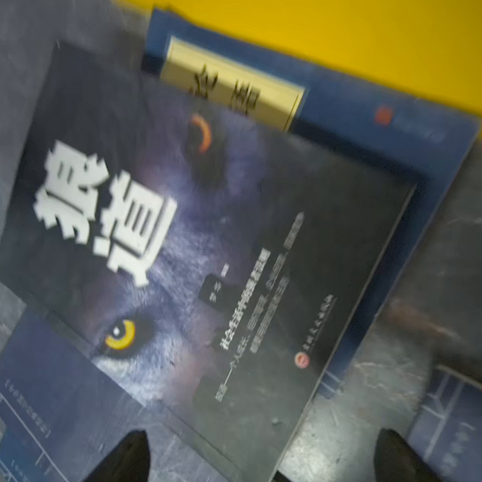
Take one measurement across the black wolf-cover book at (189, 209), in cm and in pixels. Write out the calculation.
Real size: about 14.2 cm
Opposite edges: (108, 375), (237, 113)
Apparent size = sqrt((237 - 108)^2 + (375 - 113)^2) = 292 px
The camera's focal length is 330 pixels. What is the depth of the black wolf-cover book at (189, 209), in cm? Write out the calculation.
Distance = focal length * real size / apparent size = 330 * 14.2 / 292 = 16.0 cm
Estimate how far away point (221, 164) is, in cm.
15.7
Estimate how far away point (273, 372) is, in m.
0.15
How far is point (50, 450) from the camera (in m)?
0.21
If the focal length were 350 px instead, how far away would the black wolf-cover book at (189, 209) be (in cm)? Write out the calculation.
Distance = focal length * real size / apparent size = 350 * 14.2 / 292 = 17.0 cm
